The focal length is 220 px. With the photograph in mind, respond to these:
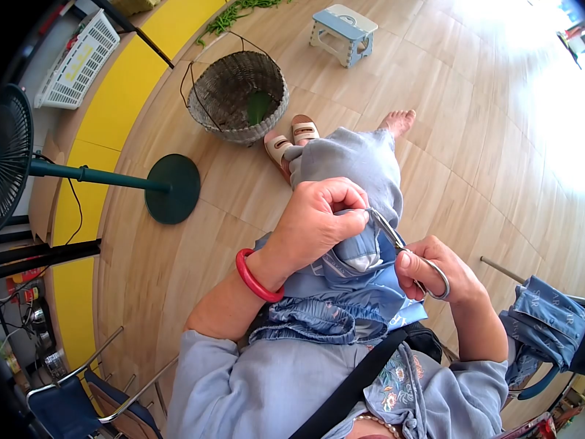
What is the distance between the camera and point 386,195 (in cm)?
26.3

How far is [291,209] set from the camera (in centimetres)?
20.8

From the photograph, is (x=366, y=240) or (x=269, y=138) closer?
(x=366, y=240)

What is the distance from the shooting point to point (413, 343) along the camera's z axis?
11.47 inches

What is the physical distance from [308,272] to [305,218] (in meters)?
0.10

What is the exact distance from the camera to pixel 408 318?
312mm

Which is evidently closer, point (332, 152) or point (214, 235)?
point (332, 152)

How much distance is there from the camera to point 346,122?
826 millimetres

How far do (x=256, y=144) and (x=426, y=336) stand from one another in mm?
840

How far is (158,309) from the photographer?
0.93 m

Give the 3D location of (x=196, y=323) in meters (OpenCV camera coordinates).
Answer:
(-0.138, 0.142, 0.269)

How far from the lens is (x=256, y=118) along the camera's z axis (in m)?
0.85

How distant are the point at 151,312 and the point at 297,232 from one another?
1151 millimetres

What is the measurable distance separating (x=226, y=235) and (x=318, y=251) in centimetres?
74.7

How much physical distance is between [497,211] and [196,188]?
1.42 meters

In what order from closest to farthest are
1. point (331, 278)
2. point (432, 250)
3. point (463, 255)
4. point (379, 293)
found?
point (432, 250), point (331, 278), point (379, 293), point (463, 255)

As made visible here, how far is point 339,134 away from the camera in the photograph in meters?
0.36

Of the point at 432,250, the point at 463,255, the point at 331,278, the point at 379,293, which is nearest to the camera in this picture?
the point at 432,250

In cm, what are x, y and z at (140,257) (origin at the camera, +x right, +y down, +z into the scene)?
(-78.0, 17.8, 93.9)

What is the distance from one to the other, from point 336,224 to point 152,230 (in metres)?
1.01

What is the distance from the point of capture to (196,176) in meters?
0.86

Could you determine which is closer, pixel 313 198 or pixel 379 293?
pixel 313 198

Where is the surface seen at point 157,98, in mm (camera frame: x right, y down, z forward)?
(-742, -653, 911)
